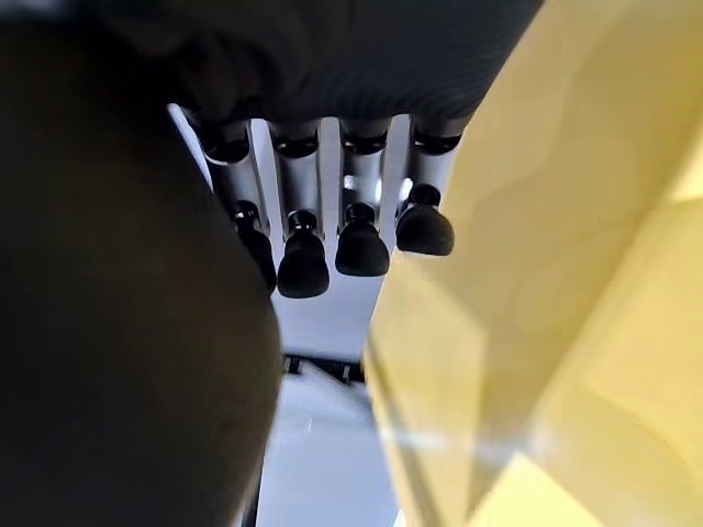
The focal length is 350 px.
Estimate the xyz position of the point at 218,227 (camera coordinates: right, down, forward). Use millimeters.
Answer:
(-23, -10, 67)

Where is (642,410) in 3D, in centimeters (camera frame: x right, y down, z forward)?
(13.8, 5.9, 15.6)

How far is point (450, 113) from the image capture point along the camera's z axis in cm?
8.0

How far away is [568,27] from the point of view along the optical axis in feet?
0.660

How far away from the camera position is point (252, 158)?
0.100m

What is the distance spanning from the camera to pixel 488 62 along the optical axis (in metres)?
0.067

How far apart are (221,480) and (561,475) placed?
196 millimetres

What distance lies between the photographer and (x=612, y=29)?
0.613ft

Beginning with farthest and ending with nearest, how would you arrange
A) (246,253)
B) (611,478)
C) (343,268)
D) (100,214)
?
(611,478) > (343,268) > (246,253) > (100,214)

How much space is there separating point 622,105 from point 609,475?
0.189 metres

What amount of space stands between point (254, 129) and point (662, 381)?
8.32 inches

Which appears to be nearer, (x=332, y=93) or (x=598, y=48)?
(x=332, y=93)

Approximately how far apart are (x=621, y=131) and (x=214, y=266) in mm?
228

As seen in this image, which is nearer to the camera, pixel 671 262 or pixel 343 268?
pixel 343 268

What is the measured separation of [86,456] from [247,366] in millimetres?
27

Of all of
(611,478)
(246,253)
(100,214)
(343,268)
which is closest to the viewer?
(100,214)

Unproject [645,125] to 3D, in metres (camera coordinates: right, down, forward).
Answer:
(0.161, -0.080, 0.179)

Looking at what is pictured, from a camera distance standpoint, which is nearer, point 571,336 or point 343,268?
point 343,268

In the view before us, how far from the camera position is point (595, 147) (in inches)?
7.61

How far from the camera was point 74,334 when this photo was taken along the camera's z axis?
4.7 cm

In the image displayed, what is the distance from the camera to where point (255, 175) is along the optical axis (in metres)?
0.106

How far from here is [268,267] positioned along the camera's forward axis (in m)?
0.113

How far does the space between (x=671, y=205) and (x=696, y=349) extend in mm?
73
